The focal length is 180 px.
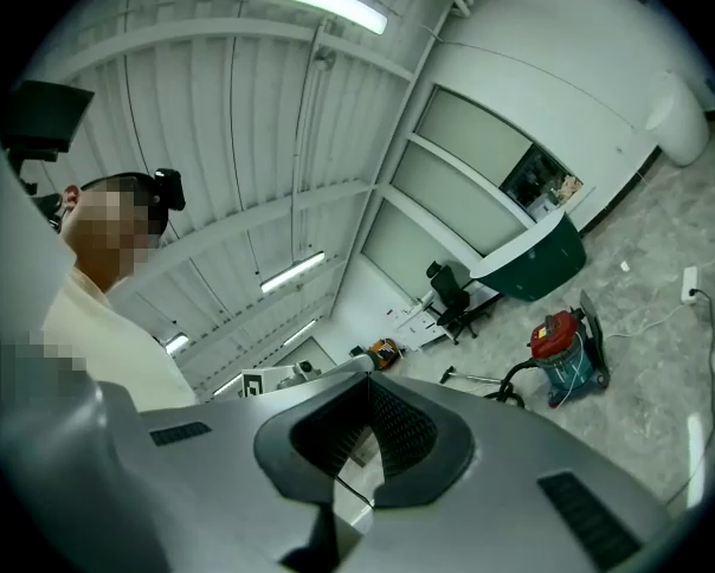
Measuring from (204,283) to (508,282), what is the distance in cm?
353.3

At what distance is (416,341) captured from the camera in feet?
11.28

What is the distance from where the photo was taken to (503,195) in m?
1.66

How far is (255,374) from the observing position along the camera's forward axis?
20.3cm

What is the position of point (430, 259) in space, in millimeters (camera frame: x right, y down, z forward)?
(1303, -481, 3049)

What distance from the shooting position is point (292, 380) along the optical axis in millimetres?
214

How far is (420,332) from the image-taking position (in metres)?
3.20

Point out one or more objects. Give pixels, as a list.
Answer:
- vacuum (567,345)

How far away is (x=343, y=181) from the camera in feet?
8.23

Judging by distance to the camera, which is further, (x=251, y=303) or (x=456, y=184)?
(x=251, y=303)

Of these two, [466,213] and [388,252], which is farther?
[388,252]

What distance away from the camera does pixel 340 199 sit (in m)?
2.74

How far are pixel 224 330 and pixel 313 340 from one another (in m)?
3.65

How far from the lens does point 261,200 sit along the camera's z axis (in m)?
1.79

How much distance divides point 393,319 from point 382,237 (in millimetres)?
1916

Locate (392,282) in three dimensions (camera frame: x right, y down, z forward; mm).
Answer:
(782, -93, 3967)

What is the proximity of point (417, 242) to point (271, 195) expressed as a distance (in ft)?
7.90

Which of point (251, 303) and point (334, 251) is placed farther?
point (334, 251)
